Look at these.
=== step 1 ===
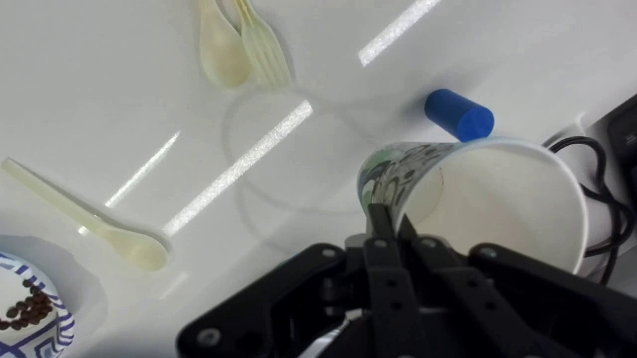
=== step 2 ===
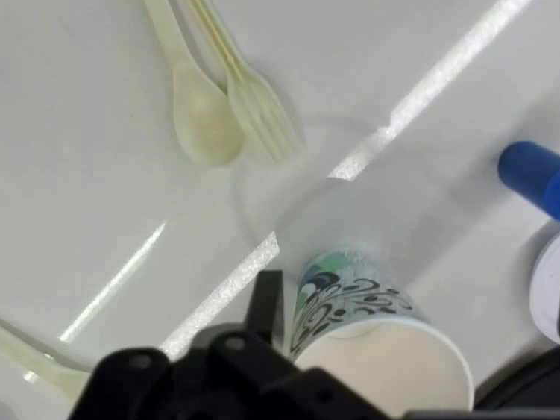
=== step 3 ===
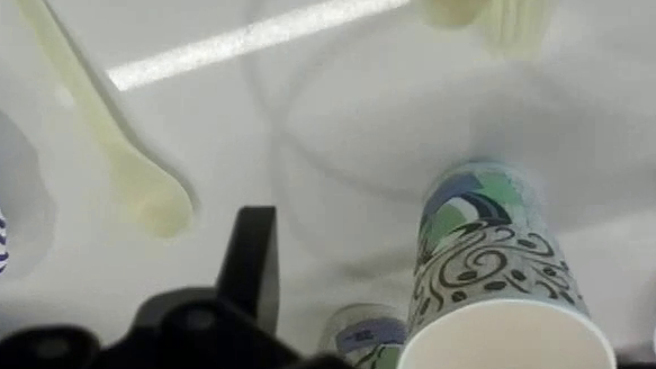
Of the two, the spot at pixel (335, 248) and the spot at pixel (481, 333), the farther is the spot at pixel (335, 248).
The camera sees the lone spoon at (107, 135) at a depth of 412 mm.
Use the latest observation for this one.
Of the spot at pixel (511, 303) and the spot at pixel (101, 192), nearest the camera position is the spot at pixel (511, 303).
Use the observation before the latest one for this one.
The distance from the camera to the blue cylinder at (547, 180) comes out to 265 mm.
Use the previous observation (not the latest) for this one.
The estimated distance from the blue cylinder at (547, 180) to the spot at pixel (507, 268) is 95 mm.
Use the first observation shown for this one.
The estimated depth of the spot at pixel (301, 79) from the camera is 294 mm.
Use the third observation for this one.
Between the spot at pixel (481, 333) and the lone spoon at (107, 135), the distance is 210 mm.
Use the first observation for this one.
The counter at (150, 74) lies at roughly 275 mm from the camera.
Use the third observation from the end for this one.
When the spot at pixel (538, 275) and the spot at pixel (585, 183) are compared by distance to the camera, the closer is the spot at pixel (538, 275).
